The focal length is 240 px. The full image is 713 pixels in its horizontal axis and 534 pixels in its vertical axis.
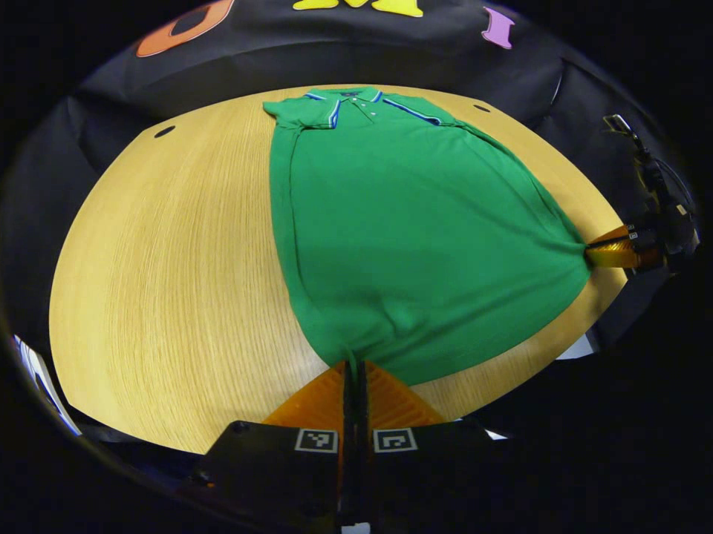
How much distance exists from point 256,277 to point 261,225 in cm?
5.7

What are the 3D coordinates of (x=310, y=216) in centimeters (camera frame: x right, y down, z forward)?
(-4.0, -5.0, 20.1)

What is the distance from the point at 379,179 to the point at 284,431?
241 millimetres

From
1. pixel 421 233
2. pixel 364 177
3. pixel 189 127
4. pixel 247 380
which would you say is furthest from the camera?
pixel 189 127

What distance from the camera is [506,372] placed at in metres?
0.145

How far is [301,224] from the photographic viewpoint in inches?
7.72

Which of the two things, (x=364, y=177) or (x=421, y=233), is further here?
(x=364, y=177)

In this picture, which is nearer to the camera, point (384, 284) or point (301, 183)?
point (384, 284)

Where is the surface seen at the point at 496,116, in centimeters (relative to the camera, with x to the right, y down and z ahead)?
(38.8, -48.3, 44.3)

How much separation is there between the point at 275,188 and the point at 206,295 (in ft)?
0.431

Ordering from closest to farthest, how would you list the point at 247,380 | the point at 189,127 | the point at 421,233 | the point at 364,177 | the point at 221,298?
the point at 247,380
the point at 221,298
the point at 421,233
the point at 364,177
the point at 189,127

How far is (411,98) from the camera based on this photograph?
0.372m

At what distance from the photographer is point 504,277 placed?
7.05 inches

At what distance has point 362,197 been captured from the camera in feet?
0.702

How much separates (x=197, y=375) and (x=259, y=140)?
323mm

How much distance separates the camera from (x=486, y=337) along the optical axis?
15.6 centimetres

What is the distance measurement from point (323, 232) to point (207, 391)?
17.0 centimetres

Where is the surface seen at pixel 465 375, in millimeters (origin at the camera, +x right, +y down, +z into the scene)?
(80, 90, 144)

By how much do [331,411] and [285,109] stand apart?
47.6 centimetres

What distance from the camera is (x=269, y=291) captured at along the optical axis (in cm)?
16.6

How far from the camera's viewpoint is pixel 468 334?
0.156 m

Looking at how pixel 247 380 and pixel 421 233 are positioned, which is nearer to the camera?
pixel 247 380

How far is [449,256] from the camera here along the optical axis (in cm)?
18.6
